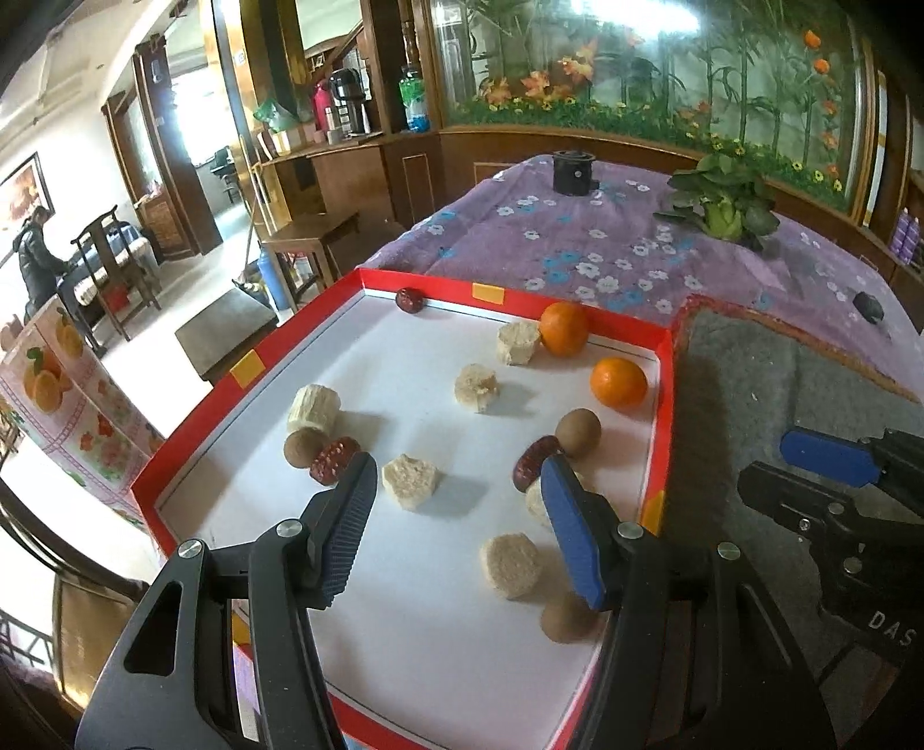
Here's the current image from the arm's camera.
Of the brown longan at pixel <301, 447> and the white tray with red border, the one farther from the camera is the brown longan.
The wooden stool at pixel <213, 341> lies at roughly 78.1 centimeters from the camera.
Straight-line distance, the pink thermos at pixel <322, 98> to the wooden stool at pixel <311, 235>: 90.2 centimeters.
